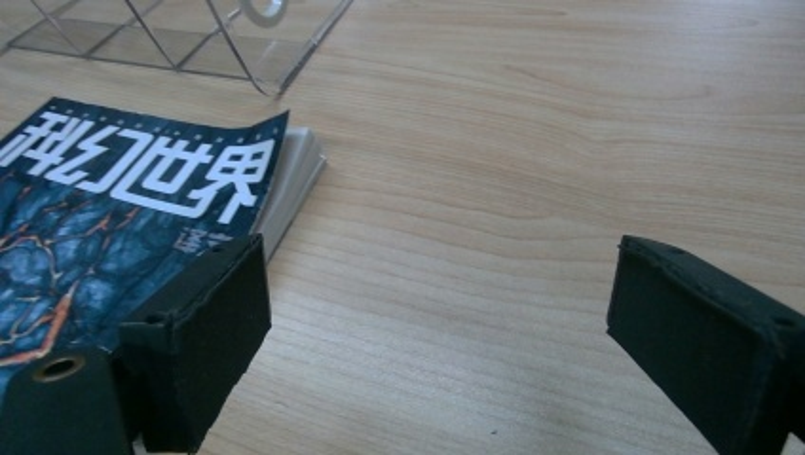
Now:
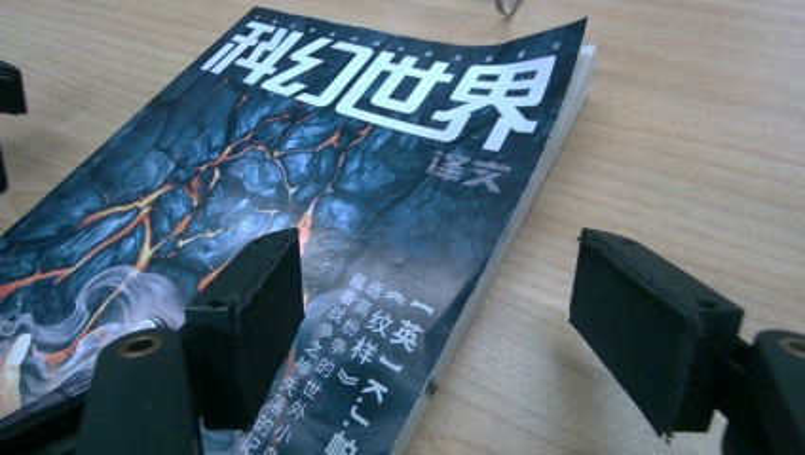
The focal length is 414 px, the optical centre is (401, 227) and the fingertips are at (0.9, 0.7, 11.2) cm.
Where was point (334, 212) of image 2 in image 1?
[91, 292]
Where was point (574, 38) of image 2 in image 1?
[283, 126]
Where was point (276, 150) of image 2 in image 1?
[47, 239]
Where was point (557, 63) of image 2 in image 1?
[274, 146]
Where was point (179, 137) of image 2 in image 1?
out of view
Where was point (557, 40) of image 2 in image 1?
[276, 126]
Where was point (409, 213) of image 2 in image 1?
[152, 286]
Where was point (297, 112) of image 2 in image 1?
[74, 200]
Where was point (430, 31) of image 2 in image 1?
[213, 112]
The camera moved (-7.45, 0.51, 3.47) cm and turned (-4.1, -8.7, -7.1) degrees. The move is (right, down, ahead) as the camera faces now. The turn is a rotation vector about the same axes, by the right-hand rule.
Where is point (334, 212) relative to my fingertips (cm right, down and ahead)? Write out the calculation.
Same point in image 1: (91, 292)
Lens distortion: small
With the camera's turn undone = (91, 292) rotated by (4.1, 8.7, 7.1) degrees = (178, 226)
Parallax in x = 178 - 334 = -156 px
Pixels from centre = 178 - 401 = -223 px
Depth = (focal length * move right - pixels from centre * move ahead) / parallax = (414 * (-7.45) - (-223) * 3.47) / (-156) = (-3084.3 - (-773.81)) / (-156) = -2310.49 / (-156) = 14.8 cm
Right of the camera = (x - centre x) * depth / focal length = (334 - 401) * 14.8 / 414 = -2.4 cm
Down from the camera = (y - centre y) * depth / focal length = (212 - 227) * 14.8 / 414 = -0.5 cm
Offset = (right, down, depth) - fingertips = (-2.4, -0.5, 14.8) - (0.9, 0.7, 11.2) = (-3.3, -1.2, 3.6) cm
If I closed now, would that point be between the fingertips? no
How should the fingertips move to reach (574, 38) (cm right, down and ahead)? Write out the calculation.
Same point in image 1: (283, 126)
Lens distortion: small
With the camera's turn undone = (283, 126) rotated by (4.1, 8.7, 7.1) degrees = (362, 87)
Parallax in x = 362 - 574 = -212 px
Pixels from centre = 362 - 401 = -39 px
Depth = (focal length * move right - pixels from centre * move ahead) / parallax = (414 * (-7.45) - (-39) * 3.47) / (-212) = (-3084.3 - (-135.33)) / (-212) = -2948.97 / (-212) = 13.9 cm
Right of the camera = (x - centre x) * depth / focal length = (574 - 401) * 13.9 / 414 = 5.8 cm
Down from the camera = (y - centre y) * depth / focal length = (38 - 227) * 13.9 / 414 = -6.3 cm
Offset = (right, down, depth) - fingertips = (5.8, -6.3, 13.9) - (0.9, 0.7, 11.2) = (4.9, -7.0, 2.7) cm
If I closed now, would that point be between the fingertips? no
